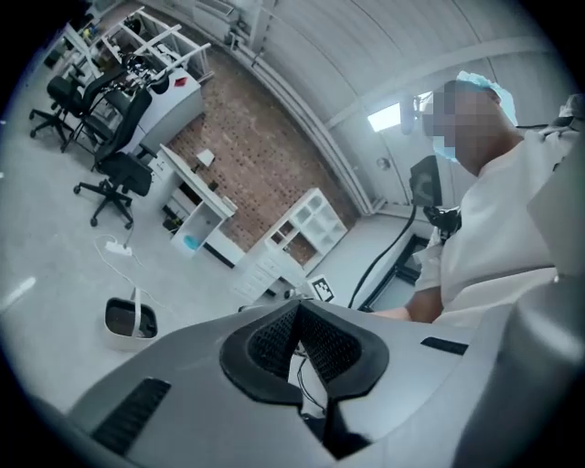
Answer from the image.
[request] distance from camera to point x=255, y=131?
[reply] I'd estimate 70.8 in.
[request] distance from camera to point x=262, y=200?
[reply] I'd estimate 83.3 in.
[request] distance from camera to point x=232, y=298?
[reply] I'd estimate 59.5 in.
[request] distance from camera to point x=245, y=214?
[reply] I'd estimate 81.5 in.
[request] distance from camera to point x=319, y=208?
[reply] I'd estimate 84.5 in.
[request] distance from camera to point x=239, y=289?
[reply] I'd estimate 64.4 in.
